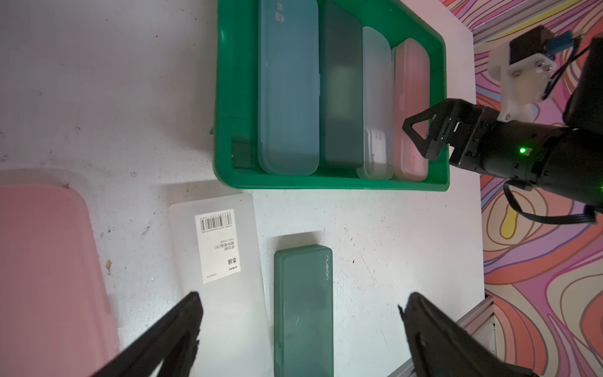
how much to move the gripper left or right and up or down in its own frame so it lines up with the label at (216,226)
Left 2.9 inches, then down 1.0 inches.
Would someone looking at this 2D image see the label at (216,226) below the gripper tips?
No.
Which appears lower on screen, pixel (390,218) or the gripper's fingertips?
The gripper's fingertips.
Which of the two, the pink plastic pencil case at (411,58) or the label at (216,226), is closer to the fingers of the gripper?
The label.
